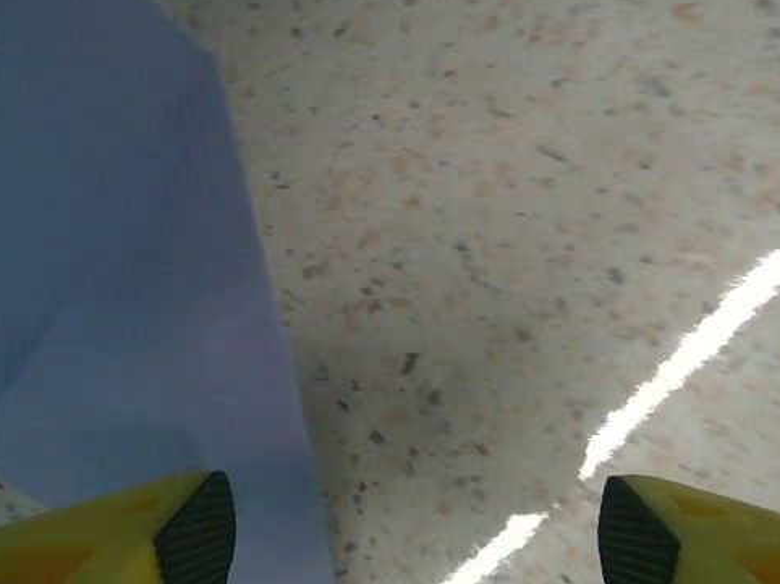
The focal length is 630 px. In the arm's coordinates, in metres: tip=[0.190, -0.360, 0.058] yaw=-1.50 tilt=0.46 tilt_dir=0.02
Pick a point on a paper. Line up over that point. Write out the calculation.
Paper: pixel (80, 282)
Where the gripper would land: (410, 428)
Error right in the picture ≈ -0.073 m
Error up in the picture ≈ 0.032 m
Picture right, in the arm's axes = (cos(yaw), sin(yaw)) = (cos(-1.50), sin(-1.50)) = (0.071, -0.997)
Picture up, in the arm's axes = (-sin(yaw), cos(yaw)) = (0.997, 0.071)
Move = error right × picture right + error up × picture up = -0.073 × (0.071, -0.997) + 0.032 × (0.997, 0.071) = (0.027, 0.075) m
Target = tip + move = (0.190, -0.360) + (0.027, 0.075) = (0.217, -0.285) m
Length of the move = √(0.027² + 0.075²) = 0.080 m
Lined up before moving (within 0.02 m)? 0.080 ≥ 0.02, so no
